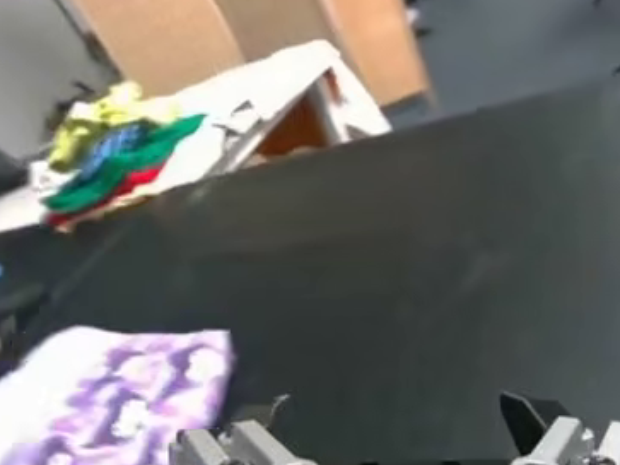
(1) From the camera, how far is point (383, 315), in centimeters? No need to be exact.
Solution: 40 centimeters
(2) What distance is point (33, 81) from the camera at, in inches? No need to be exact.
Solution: 151 inches
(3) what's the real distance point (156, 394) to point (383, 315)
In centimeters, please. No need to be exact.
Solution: 16 centimeters
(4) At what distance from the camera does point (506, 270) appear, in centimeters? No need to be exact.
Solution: 37 centimeters
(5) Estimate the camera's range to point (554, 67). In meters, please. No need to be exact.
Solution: 2.49 meters
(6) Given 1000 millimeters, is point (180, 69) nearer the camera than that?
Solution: no
